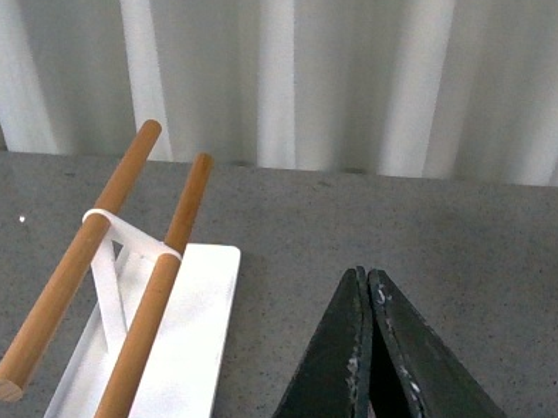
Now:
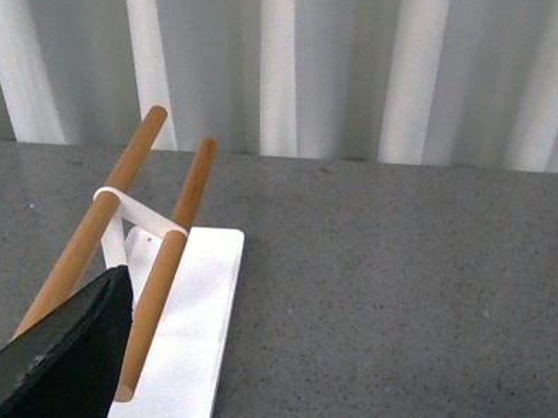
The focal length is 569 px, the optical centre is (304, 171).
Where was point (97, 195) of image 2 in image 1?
[86, 217]
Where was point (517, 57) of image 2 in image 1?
[521, 69]
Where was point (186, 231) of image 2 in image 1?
[180, 252]
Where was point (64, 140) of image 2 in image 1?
[57, 149]
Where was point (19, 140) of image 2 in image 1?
[10, 149]
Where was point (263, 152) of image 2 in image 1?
[260, 164]
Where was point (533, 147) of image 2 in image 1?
[536, 160]
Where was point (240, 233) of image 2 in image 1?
[236, 250]
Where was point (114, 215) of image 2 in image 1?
[104, 238]
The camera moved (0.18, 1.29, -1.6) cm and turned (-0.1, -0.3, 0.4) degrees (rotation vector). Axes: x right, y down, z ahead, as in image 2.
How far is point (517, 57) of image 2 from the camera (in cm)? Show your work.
Same point in image 1: (521, 69)
Lens distortion: small
Corrected for the turn = (521, 69) rotated by (0.1, 0.3, -0.4) degrees = (524, 66)
Disparity in y = 66 - 57 = 9 px, too small to triangulate
Estimated depth ≈ 63.3 cm
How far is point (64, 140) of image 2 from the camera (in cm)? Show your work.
Same point in image 1: (57, 149)
Lens distortion: small
Corrected for the turn = (57, 149) rotated by (0.1, 0.3, -0.4) degrees = (60, 150)
Disparity in y = 150 - 140 = 10 px
Pixels from centre = 150 - 171 = -21 px
Depth = (focal length × move down - pixels from centre × move ahead) / disparity = (569 × 1.29 - (-21) × (-1.6)) / 10 = (734.01 - 33.6) / 10 = 700.41 / 10 = 70.0 cm
